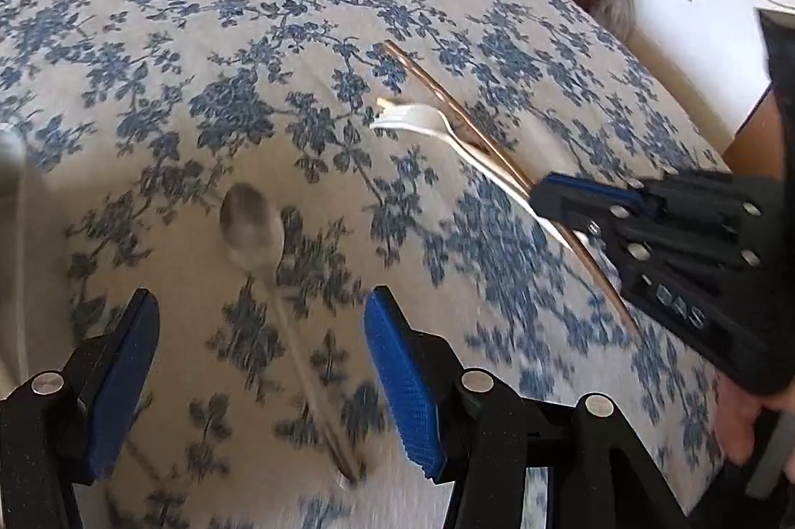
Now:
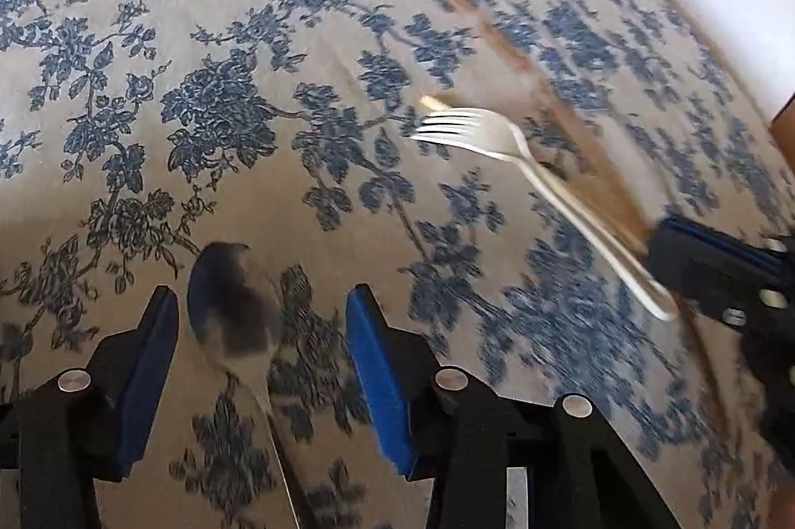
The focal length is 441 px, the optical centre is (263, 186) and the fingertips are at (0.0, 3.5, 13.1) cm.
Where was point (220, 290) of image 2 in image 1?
[239, 220]
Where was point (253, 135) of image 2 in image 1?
[258, 125]
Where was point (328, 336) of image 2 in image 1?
[315, 248]
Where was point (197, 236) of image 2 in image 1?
[221, 187]
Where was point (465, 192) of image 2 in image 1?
[408, 160]
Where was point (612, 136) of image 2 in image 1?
[529, 125]
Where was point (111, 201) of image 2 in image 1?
[156, 167]
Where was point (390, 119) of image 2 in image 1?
[354, 114]
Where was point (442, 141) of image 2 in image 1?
[391, 127]
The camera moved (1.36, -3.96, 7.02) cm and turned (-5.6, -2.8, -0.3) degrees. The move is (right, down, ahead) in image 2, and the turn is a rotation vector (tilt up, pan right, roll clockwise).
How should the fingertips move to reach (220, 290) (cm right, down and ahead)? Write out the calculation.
Same point in image 1: (239, 220)
Lens distortion: small
Without the rotation = (239, 220) rotated by (5.6, 2.8, 0.3) degrees = (261, 177)
Parallax in y = 177 - 290 = -113 px
Pixels from centre = 177 - 186 = -9 px
Depth = (focal length * move down - pixels from centre * move ahead) / parallax = (441 * (-3.96) - (-9) * 7.02) / (-113) = (-1746.36 - (-63.18)) / (-113) = -1683.18 / (-113) = 14.9 cm
Right of the camera = (x - centre x) * depth / focal length = (220 - 263) * 14.9 / 441 = -1.5 cm
Down from the camera = (y - centre y) * depth / focal length = (290 - 186) * 14.9 / 441 = 3.5 cm
Offset = (right, down, depth) - fingertips = (-1.5, 3.5, 14.9) - (0.0, 3.5, 13.1) = (-1.5, 0.0, 1.8) cm
Between the fingers? no
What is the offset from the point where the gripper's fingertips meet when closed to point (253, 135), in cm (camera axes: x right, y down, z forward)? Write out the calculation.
Same point in image 1: (258, 125)
Lens distortion: small
Without the rotation = (258, 125) rotated by (5.6, 2.8, 0.3) degrees = (280, 80)
Parallax in y = 80 - 135 = -55 px
Pixels from centre = 80 - 186 = -106 px
Depth = (focal length * move down - pixels from centre * move ahead) / parallax = (441 * (-3.96) - (-106) * 7.02) / (-55) = (-1746.36 - (-744.12)) / (-55) = -1002.24 / (-55) = 18.2 cm
Right of the camera = (x - centre x) * depth / focal length = (253 - 263) * 18.2 / 441 = -0.4 cm
Down from the camera = (y - centre y) * depth / focal length = (135 - 186) * 18.2 / 441 = -2.1 cm
Offset = (right, down, depth) - fingertips = (-0.4, -2.1, 18.2) - (0.0, 3.5, 13.1) = (-0.4, -5.6, 5.1) cm
Between the fingers? no
